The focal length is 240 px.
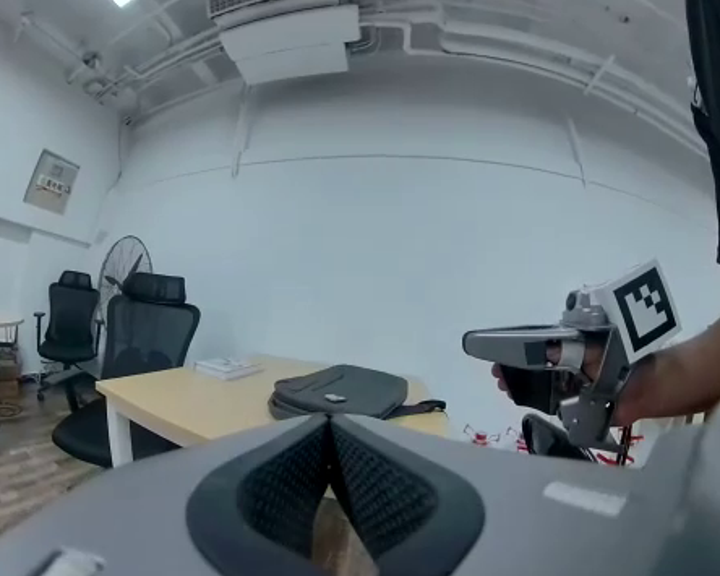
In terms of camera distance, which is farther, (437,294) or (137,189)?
(137,189)

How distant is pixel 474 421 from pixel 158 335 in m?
1.784

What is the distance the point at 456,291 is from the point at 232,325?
1.383m

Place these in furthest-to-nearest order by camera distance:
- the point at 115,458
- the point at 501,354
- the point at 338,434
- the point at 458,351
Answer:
the point at 458,351 → the point at 115,458 → the point at 501,354 → the point at 338,434

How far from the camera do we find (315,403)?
59.8 cm

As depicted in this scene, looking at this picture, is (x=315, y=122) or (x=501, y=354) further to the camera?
(x=315, y=122)

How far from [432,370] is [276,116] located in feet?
6.892

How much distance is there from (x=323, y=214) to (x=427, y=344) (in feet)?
3.210

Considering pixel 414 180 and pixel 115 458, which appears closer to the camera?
pixel 115 458

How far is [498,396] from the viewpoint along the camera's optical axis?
1.254 meters

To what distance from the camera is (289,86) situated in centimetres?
166.2

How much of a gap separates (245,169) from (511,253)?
1841 millimetres

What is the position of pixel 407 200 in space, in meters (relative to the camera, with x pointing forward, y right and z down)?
(1.437, 0.292, -0.523)

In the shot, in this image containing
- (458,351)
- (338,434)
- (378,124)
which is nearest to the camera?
(338,434)

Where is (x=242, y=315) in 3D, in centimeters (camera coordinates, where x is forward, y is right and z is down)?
(144.3, -74.8, 17.4)

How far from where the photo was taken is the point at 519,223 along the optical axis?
1.362 metres

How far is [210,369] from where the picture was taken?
0.768m

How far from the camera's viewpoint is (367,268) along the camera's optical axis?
140.9 centimetres

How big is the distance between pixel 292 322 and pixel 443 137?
1535 millimetres

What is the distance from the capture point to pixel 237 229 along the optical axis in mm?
1521

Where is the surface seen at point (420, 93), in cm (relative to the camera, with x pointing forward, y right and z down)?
(153.4, 47.8, -140.9)

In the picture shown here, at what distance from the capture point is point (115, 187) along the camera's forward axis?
5.662 feet

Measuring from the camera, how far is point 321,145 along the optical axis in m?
1.547
